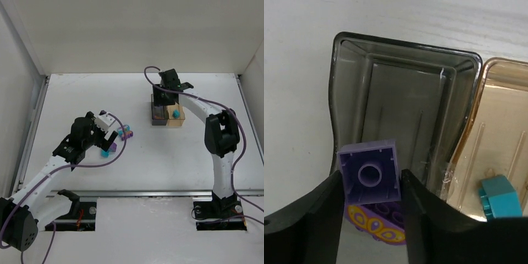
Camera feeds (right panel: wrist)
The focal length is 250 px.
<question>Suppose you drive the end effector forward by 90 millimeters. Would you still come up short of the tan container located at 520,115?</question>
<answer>No.</answer>
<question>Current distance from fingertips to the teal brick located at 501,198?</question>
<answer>95 millimeters.</answer>
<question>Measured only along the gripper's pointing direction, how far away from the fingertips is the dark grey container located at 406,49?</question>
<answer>Roughly 42 millimeters.</answer>
